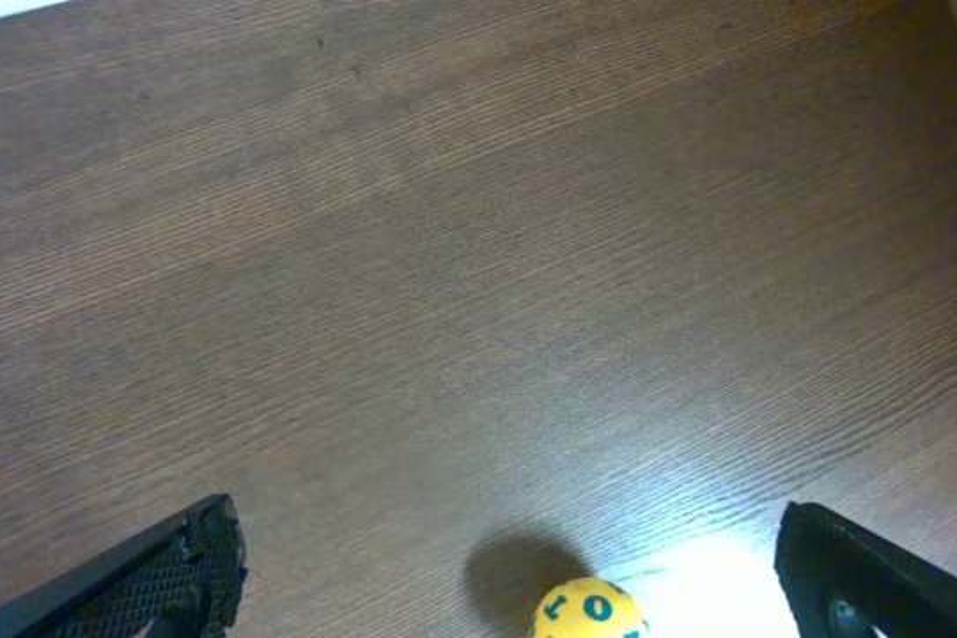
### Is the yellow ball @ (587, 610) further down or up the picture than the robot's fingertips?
down

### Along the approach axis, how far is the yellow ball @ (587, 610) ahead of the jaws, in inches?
5.0

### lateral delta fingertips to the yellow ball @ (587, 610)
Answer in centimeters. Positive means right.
+3.4

